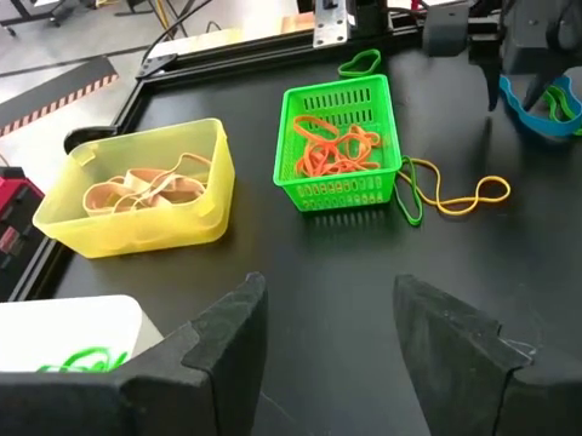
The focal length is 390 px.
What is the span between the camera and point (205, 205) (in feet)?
1.19

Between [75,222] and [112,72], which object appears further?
[112,72]

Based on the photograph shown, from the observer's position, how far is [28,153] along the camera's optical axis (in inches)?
93.26

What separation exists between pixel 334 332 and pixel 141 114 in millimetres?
467

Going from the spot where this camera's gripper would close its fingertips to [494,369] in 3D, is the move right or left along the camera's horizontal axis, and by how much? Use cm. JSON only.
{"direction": "right", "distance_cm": 2.0}

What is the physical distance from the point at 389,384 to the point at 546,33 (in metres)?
0.28

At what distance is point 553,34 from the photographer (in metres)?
0.29

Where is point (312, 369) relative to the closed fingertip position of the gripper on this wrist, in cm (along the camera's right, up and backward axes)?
(0.4, -9.5, -18.7)

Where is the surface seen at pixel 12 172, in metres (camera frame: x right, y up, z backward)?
(-1.097, 0.179, -1.553)

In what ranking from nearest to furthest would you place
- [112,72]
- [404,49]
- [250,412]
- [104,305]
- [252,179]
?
[250,412], [104,305], [252,179], [404,49], [112,72]

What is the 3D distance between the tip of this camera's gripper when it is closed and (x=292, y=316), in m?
0.23

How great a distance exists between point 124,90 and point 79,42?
1235mm

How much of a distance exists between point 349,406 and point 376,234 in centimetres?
15.2

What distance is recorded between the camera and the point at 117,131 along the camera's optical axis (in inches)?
21.76

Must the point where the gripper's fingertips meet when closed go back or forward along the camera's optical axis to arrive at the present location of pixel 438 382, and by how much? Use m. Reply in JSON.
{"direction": "back", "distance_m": 0.030}

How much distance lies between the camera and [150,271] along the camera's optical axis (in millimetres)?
399

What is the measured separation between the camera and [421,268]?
12.93 inches

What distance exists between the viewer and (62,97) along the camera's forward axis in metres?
2.76

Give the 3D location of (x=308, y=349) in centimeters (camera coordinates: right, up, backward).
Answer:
(1.4, -10.3, -30.7)

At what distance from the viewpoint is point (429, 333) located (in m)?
0.08

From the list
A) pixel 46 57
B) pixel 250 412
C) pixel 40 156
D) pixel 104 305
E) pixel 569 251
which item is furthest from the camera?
pixel 46 57

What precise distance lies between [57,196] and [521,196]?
0.46m

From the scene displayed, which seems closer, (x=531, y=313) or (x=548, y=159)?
(x=531, y=313)

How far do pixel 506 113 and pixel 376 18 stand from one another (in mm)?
235

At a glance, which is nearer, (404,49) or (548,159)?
(548,159)

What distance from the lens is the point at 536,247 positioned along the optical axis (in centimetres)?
31.6

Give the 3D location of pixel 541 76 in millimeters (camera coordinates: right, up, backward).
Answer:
(234, 132, -361)
